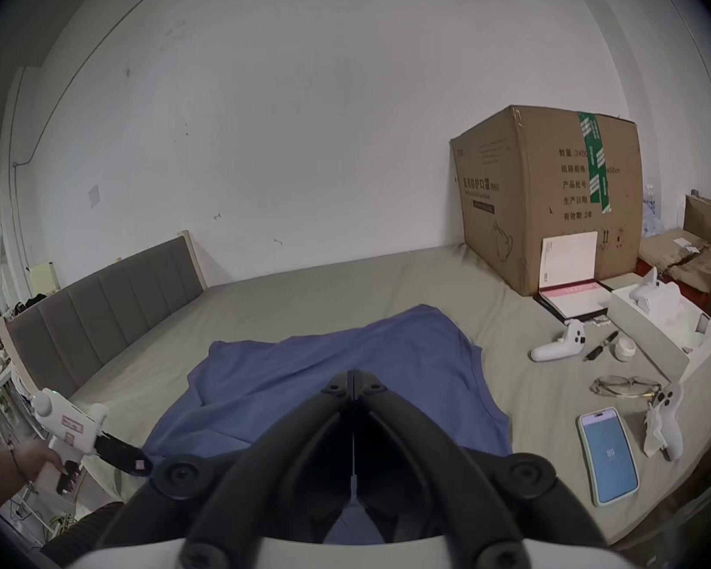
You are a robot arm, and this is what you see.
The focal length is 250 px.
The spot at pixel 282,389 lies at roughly 44.9 cm from the camera.
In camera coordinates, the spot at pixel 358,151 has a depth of 102.4 cm.
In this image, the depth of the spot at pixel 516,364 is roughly 38.1 cm.
